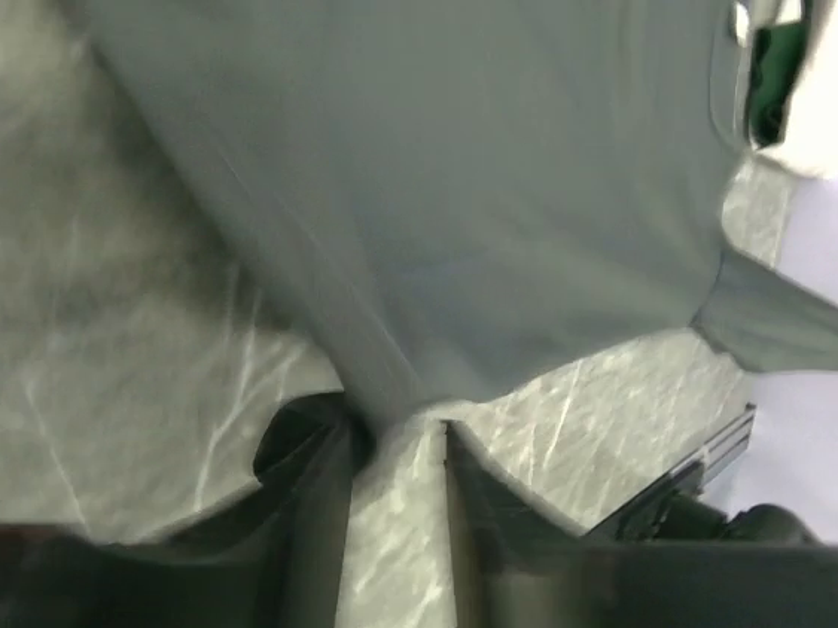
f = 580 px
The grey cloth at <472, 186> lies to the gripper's right.
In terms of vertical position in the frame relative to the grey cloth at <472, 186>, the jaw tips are further down.
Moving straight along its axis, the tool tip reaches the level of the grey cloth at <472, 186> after 19.0 cm.
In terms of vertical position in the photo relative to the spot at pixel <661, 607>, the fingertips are further up.
